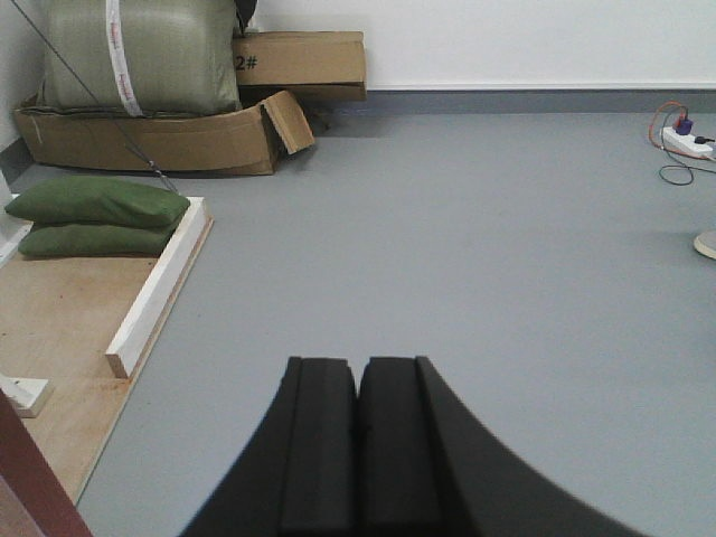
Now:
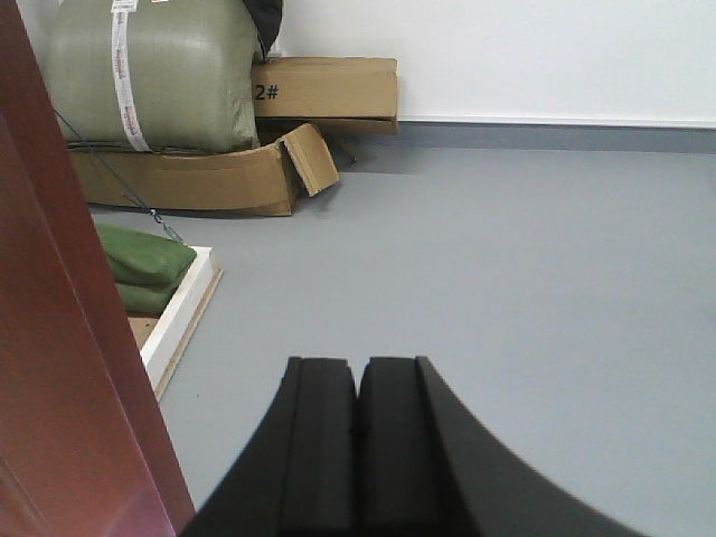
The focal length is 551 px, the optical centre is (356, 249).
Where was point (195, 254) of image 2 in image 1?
[189, 203]
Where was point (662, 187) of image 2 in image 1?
[601, 141]
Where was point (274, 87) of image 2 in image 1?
[253, 58]
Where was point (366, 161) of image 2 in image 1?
[339, 127]
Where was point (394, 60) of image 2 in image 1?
[360, 33]
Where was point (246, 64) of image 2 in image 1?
[227, 35]
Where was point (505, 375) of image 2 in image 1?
[460, 289]
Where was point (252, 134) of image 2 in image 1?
[235, 98]
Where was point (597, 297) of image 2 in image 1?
[540, 228]
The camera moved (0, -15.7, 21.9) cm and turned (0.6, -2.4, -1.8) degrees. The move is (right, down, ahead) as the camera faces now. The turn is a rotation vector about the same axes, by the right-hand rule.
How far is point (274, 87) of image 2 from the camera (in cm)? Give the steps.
Same point in image 1: (253, 58)
Lens distortion: small
Corrected for the turn = (253, 58) rotated by (-0.6, 2.4, 1.8) degrees = (283, 63)
Disparity in y = 63 - 87 = -24 px
Pixels from centre = 63 - 249 = -186 px
Depth = (focal length × move down - pixels from centre × move ahead) / disparity = (551 × (-15.7) - (-186) × 21.9) / (-24) = (-8650.7 - (-4073.4)) / (-24) = -4577.3 / (-24) = 190.7 cm
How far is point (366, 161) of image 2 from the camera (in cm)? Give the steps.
Same point in image 1: (339, 127)
Lens distortion: small
Corrected for the turn = (339, 127) rotated by (-0.6, 2.4, 1.8) degrees = (366, 133)
Disparity in y = 133 - 161 = -28 px
Pixels from centre = 133 - 249 = -116 px
Depth = (focal length × move down - pixels from centre × move ahead) / disparity = (551 × (-15.7) - (-116) × 21.9) / (-28) = (-8650.7 - (-2540.4)) / (-28) = -6110.3 / (-28) = 218.2 cm
